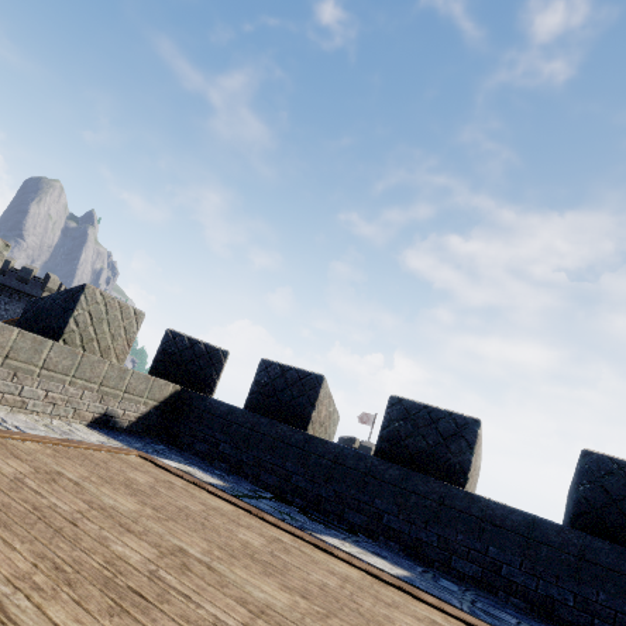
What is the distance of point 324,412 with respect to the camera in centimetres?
798

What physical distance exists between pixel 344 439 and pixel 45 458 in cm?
4635

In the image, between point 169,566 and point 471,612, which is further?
point 471,612

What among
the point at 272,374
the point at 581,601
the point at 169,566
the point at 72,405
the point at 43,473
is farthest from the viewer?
the point at 272,374

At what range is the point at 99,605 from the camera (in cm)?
208

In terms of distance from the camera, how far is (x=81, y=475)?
4.05 m

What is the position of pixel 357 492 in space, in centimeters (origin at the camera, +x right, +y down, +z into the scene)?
(61, 258, 662)

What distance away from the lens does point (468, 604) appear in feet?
15.5

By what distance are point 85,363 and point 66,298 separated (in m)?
1.06

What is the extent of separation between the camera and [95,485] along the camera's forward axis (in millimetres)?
3937

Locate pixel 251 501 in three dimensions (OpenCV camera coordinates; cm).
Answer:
(-80, 240, 578)

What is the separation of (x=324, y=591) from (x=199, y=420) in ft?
16.7

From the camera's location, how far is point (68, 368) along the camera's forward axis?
6366 millimetres

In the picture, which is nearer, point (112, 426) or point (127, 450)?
point (127, 450)

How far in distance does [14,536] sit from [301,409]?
5464 millimetres

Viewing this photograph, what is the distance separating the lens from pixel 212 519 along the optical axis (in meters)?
4.25

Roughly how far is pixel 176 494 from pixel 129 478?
1.71 feet

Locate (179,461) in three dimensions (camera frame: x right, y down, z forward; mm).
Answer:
(-2013, 2231, 6704)

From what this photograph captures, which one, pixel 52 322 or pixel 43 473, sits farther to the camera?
pixel 52 322

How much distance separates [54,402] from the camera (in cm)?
628

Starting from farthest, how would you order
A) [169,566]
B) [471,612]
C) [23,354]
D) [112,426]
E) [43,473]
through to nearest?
[112,426] > [23,354] > [471,612] > [43,473] > [169,566]

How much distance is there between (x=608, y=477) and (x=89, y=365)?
715cm

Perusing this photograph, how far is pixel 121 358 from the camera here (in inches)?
296
